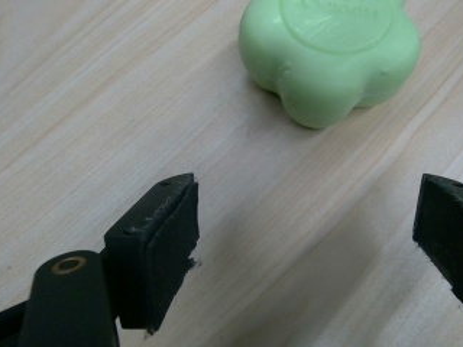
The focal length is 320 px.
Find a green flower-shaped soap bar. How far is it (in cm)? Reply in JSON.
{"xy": [332, 49], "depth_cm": 10.2}
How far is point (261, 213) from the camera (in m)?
0.124
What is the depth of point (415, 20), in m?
0.148
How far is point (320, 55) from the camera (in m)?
0.101
